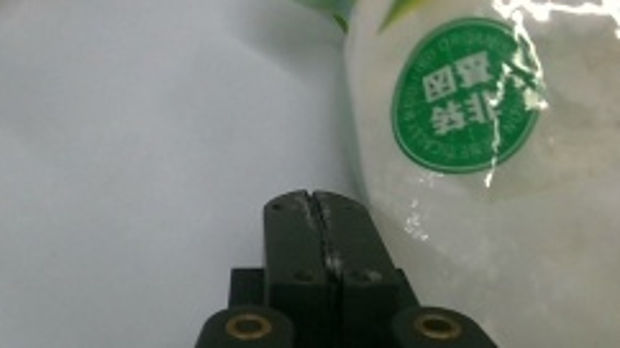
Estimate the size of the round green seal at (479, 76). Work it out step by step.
Real span ≈ 3.2 cm
Edges: (428, 166), (509, 26)
Apparent span = √((509 - 428)² + (166 - 26)²) = 162 px
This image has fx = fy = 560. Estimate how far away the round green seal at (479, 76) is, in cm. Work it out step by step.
Depth = focal length · real span / apparent span = 560 · 3.2 / 162 = 11.1 cm
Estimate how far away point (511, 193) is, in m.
0.114
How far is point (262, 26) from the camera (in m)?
0.151
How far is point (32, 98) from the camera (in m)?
0.155
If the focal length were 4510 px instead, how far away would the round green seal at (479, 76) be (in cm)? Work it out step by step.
Depth = focal length · real span / apparent span = 4510 · 3.2 / 162 = 89.1 cm
